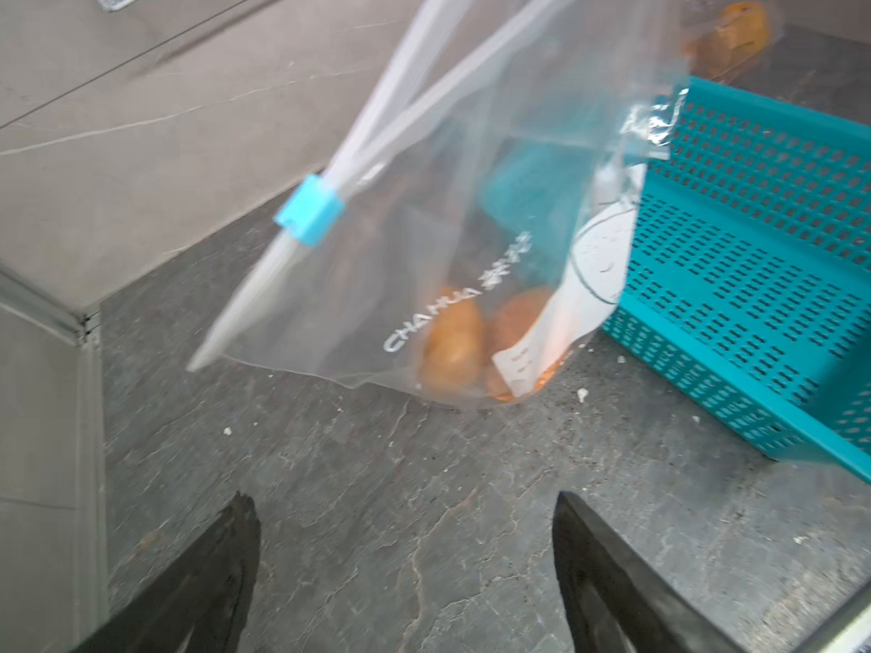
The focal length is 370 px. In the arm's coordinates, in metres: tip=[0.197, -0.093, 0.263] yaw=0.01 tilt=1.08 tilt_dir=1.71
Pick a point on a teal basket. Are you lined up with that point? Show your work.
Teal basket: pixel (774, 302)
Where the gripper would land, going straight down: (480, 557)
Gap right in the picture ≈ 0.301 m
Gap up in the picture ≈ 0.190 m
Picture right, in the arm's axes = (cos(yaw), sin(yaw)) = (cos(0.01), sin(0.01)) = (1.000, 0.010)
Picture up, in the arm's axes = (-sin(yaw), cos(yaw)) = (-0.010, 1.000)
Move = gap right * picture right + gap up * picture up = 0.301 * (1.000, 0.010) + 0.190 * (-0.010, 1.000) = (0.299, 0.193) m
Goal = tip + move = (0.197, -0.093) + (0.299, 0.193) = (0.496, 0.100) m
Length of the move = sqrt(0.299^2 + 0.193^2) = 0.356 m
Lined up (within 0.02 m)? 0.356 >= 0.02, so no
